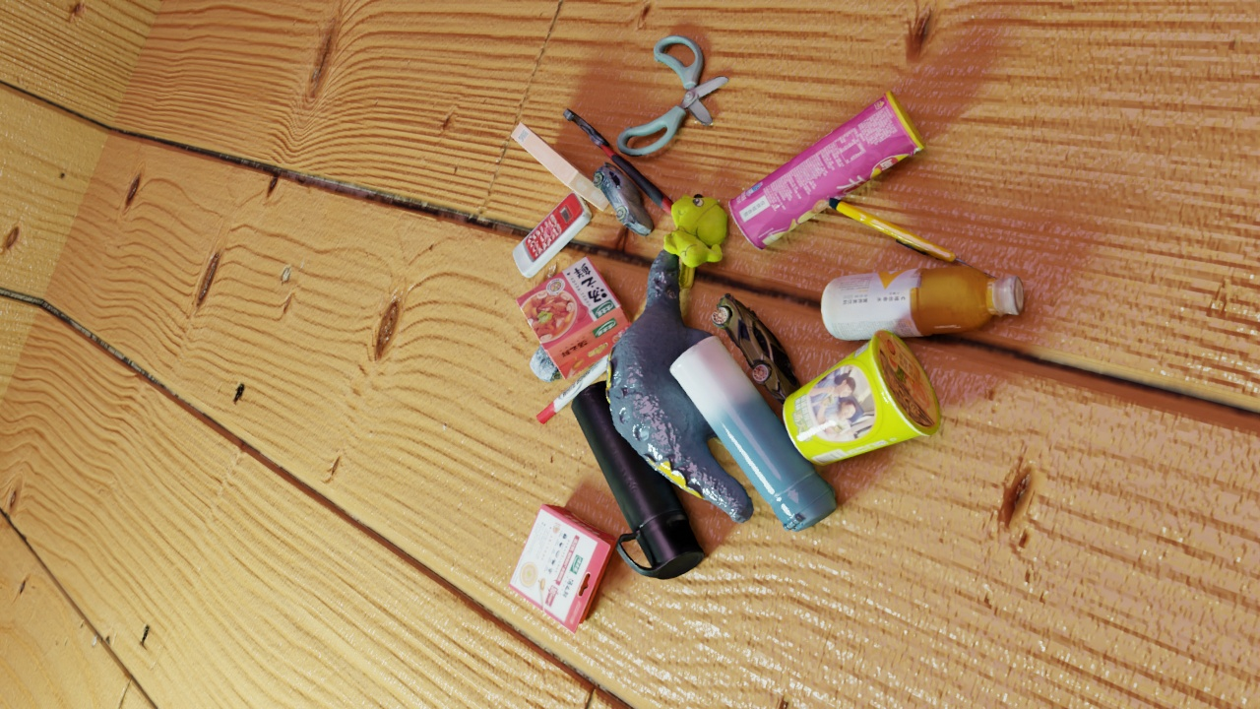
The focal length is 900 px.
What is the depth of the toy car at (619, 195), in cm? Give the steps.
Edges: (602, 164), (648, 235)
Real size across the view ≈ 11.1 cm
Size in the image = √((648 − 602)² + (235 − 164)²) = 85 px
Depth = focal length × real size / size in the image = 900 × 11.1 / 85 = 117.5 cm
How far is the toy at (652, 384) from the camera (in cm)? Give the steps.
Edges: (669, 252), (736, 522)
Real size across the view ≈ 31.7 cm
Size in the image = √((736 − 669)² + (522 − 252)²) = 278 px
Depth = focal length × real size / size in the image = 900 × 31.7 / 278 = 102.6 cm
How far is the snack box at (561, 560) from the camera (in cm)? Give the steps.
Edges: (581, 521), (542, 611)
Real size across the view ≈ 11.8 cm
Size in the image = √((581 − 542)² + (611 − 521)²) = 98 px
Depth = focal length × real size / size in the image = 900 × 11.8 / 98 = 108.4 cm
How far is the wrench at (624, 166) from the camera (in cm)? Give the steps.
Edges: (565, 109), (670, 209)
Real size across the view ≈ 19.4 cm
Size in the image = √((670 − 565)² + (209 − 109)²) = 145 px
Depth = focal length × real size / size in the image = 900 × 19.4 / 145 = 120.4 cm
